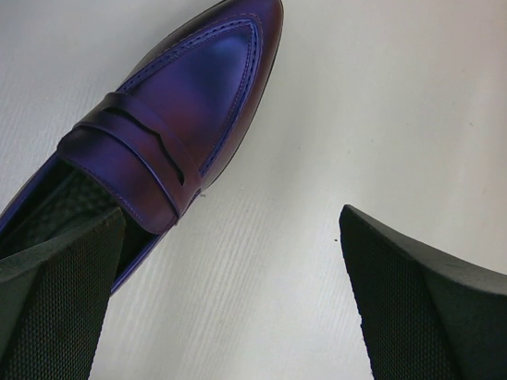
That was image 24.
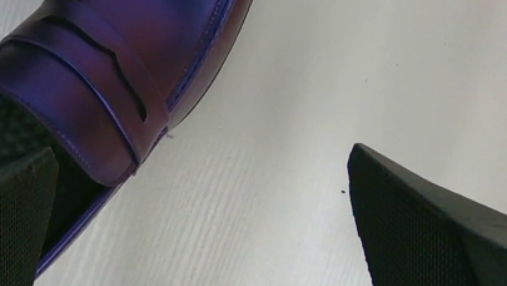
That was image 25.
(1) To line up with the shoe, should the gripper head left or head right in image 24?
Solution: left
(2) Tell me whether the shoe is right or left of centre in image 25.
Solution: left
